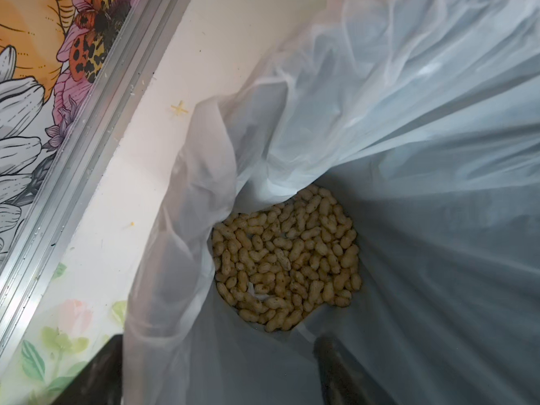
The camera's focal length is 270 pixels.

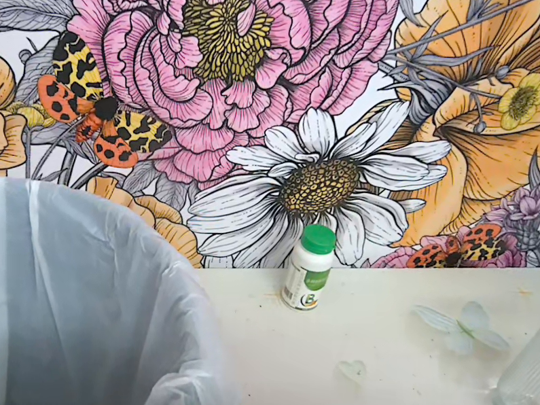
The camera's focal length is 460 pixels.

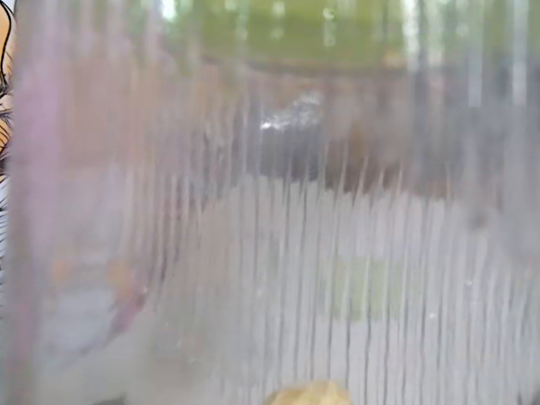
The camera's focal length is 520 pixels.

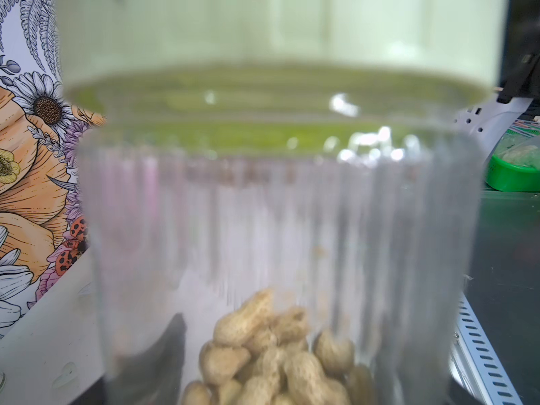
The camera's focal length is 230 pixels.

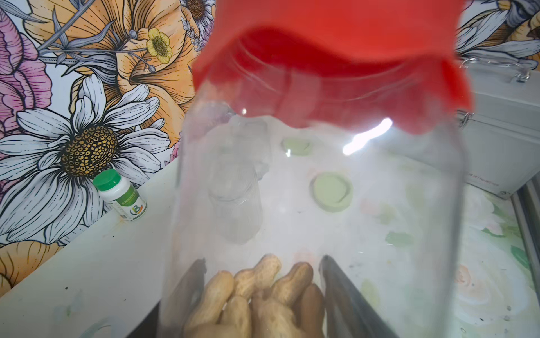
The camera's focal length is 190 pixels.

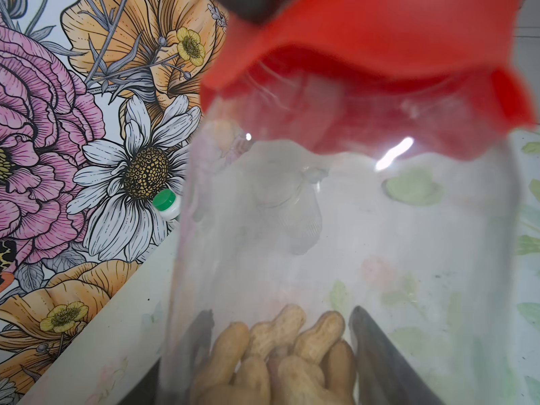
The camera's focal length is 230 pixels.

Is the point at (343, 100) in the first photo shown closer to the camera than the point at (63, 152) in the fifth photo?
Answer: Yes
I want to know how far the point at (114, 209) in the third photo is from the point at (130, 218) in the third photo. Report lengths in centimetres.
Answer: 0.2 cm
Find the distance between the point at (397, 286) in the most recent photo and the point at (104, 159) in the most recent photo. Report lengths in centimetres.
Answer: 50.7 cm
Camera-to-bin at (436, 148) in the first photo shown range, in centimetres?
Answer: 17.7 cm
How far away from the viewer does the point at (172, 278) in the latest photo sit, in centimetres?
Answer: 44.7 cm
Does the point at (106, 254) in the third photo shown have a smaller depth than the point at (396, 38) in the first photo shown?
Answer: Yes
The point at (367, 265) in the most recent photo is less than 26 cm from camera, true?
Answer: No
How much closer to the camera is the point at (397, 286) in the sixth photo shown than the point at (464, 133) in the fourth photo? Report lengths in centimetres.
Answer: 5.0 cm
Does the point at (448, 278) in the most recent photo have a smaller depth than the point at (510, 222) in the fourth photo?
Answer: Yes
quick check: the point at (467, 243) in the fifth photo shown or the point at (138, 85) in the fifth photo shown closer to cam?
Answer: The point at (467, 243) in the fifth photo shown
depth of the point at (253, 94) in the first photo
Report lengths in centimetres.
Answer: 8.7 cm
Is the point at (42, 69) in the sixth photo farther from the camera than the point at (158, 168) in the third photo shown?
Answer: Yes
